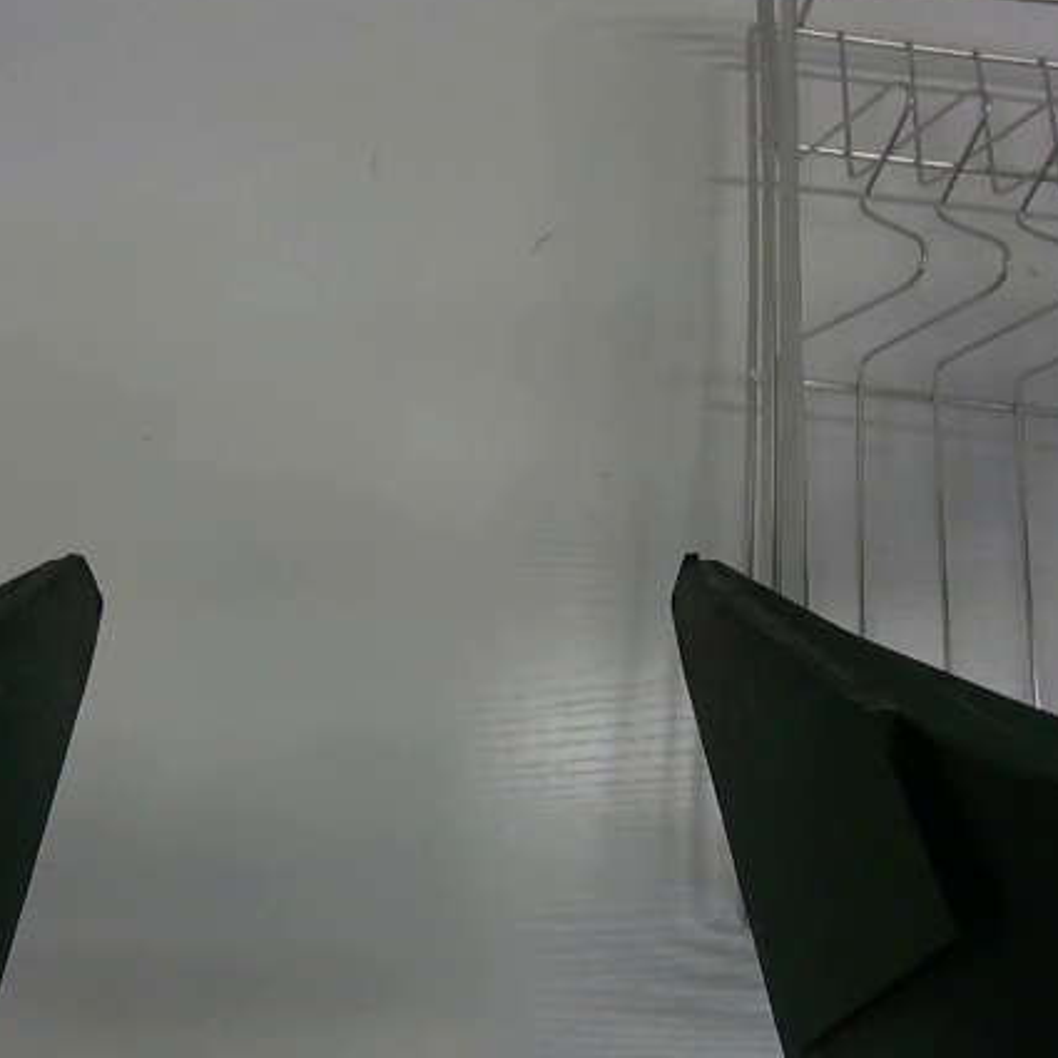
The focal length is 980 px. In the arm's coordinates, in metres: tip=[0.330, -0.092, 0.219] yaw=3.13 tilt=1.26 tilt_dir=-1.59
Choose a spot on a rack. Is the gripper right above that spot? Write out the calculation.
Rack: at (982, 180)
Where the gripper would land: (383, 743)
Offset right in the image: about 0.264 m
Offset up in the image: about 0.238 m
Image right, in the arm's axes = (cos(yaw), sin(yaw)) = (cos(3.13), sin(3.13)) = (-1.000, 0.012)
Image up, in the arm's axes = (-sin(yaw), cos(yaw)) = (-0.012, -1.000)
Move = offset right * image right + offset up * image up = 0.264 * (-1.000, 0.012) + 0.238 * (-0.012, -1.000) = (-0.267, -0.235) m
Goal = tip + move = (0.330, -0.092) + (-0.267, -0.235) = (0.063, -0.327) m
Length of the move = sqrt((-0.267)^2 + (-0.235)^2) = 0.356 m
Lined up (within 0.02 m)? 0.356 >= 0.02, so no
